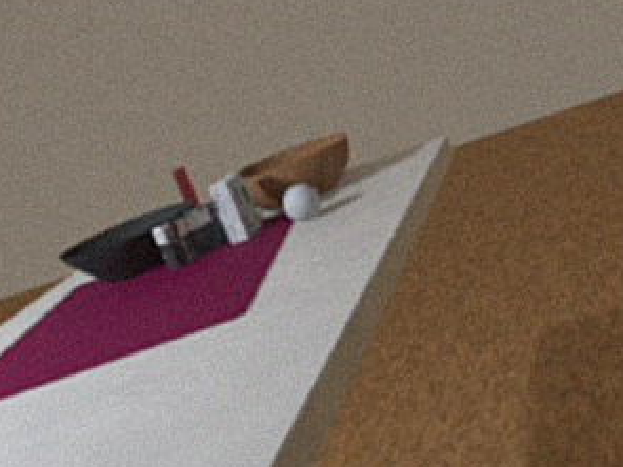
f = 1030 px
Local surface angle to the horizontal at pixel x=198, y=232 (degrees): 90
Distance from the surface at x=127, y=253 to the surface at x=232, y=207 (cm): 12.7
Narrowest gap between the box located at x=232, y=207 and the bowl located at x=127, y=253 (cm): 5.1
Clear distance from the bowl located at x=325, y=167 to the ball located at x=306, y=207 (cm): 6.1
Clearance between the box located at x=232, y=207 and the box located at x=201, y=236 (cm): 1.4
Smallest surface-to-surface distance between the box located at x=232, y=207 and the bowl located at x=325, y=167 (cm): 2.9
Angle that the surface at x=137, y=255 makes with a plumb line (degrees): 40
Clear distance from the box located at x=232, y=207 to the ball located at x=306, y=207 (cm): 5.1
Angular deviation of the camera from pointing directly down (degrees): 79
